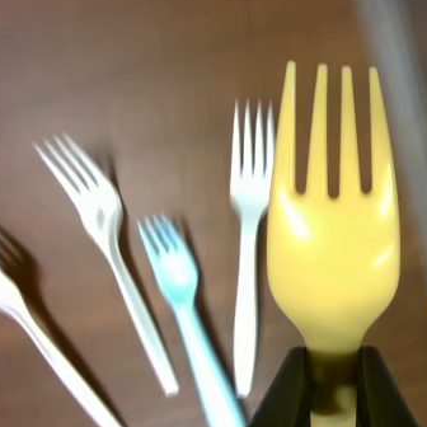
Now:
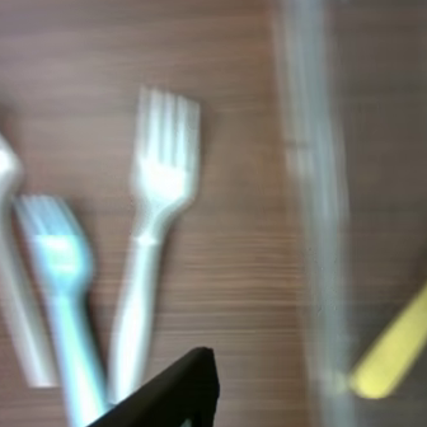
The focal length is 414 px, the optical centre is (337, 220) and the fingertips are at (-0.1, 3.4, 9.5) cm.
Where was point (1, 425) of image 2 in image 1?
out of view
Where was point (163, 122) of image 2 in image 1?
[254, 135]
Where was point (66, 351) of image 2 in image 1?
[191, 355]
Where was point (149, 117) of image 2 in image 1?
[241, 133]
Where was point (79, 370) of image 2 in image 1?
[206, 370]
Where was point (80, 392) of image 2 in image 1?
[210, 389]
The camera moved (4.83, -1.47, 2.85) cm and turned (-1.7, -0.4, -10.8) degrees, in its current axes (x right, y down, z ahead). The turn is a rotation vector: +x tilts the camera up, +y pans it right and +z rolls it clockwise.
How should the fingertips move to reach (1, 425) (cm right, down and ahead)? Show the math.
Match in image 1: out of view, so can't triangulate
Estimated depth ≈ 24.5 cm
Right of the camera ≈ -20.1 cm
Down from the camera ≈ 12.3 cm
Offset = (right, down, depth) − fingertips = (-20.1, 12.3, 24.5) − (-0.1, 3.4, 9.5) = (-20.0, 8.9, 15.0) cm
Would closing now pinch that exact spot? no
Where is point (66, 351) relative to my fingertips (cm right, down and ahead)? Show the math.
Match in image 1: (191, 355)
Lens distortion: small
Without the rotation = (191, 355) rotated by (1.7, 0.4, 10.8) degrees = (174, 312)
Disparity in x = 174 − 66 = 108 px
Pixels from centre = 174 − 337 = -163 px
Depth = (focal length × move right − pixels from centre × move ahead) ÷ disparity = (414 × 4.83 − (-163) × 2.85) ÷ 108 = (1999.62 − (-464.55)) ÷ 108 = 2464.17 ÷ 108 = 22.8 cm
Right of the camera ≈ -15.1 cm
Down from the camera ≈ 7.3 cm
Offset = (right, down, depth) − fingertips = (-15.1, 7.3, 22.8) − (-0.1, 3.4, 9.5) = (-15.0, 3.9, 13.3) cm
Would closing now pinch that exact spot? no
